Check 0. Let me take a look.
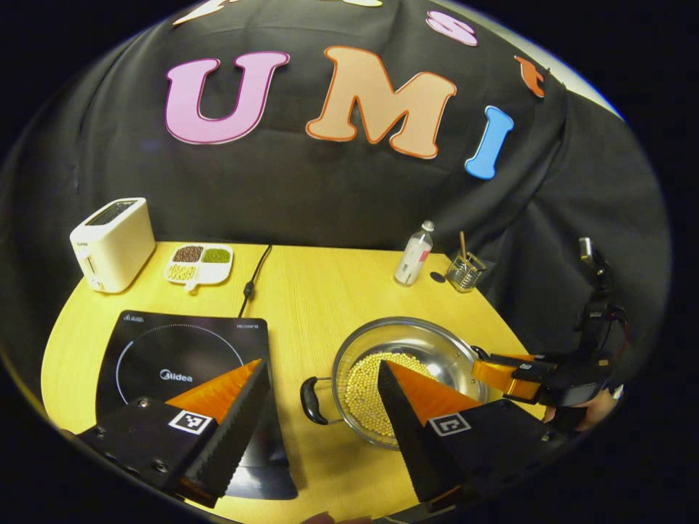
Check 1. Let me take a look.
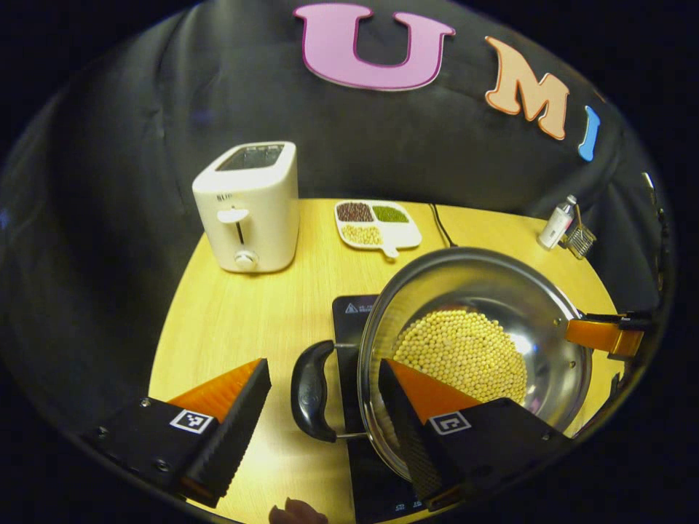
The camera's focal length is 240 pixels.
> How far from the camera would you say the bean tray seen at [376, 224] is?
approximately 42.5 centimeters
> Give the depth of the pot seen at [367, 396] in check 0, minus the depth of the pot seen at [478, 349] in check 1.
8.3 centimeters
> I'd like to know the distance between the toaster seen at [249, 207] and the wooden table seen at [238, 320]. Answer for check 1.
approximately 15.0 centimeters
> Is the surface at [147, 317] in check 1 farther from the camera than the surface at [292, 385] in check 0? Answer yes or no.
yes
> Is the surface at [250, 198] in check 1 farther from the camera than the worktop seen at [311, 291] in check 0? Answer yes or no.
no
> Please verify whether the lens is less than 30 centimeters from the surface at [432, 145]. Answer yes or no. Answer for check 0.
no
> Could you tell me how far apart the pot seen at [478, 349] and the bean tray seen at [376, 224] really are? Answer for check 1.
approximately 30.0 centimeters
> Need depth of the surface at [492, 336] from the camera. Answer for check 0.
approximately 48.9 centimeters
